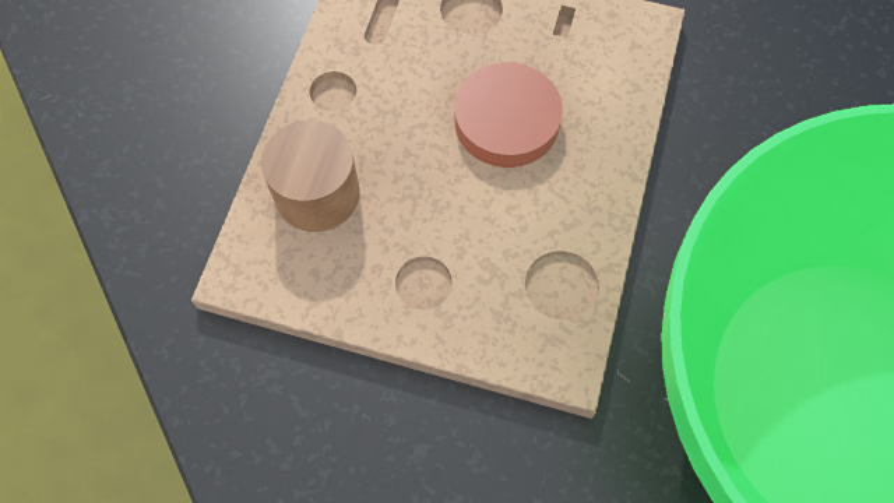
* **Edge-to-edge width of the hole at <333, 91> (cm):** 2 cm
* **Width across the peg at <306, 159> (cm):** 4 cm
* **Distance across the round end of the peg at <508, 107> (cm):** 5 cm
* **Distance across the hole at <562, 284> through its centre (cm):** 3 cm
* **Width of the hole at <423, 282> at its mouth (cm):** 2 cm
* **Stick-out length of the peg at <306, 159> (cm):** 3 cm
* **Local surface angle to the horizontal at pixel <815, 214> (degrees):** 57°
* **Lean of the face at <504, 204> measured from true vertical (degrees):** 90°
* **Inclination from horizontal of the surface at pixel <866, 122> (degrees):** 87°
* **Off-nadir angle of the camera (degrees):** 23°
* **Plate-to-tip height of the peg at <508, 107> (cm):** 1 cm
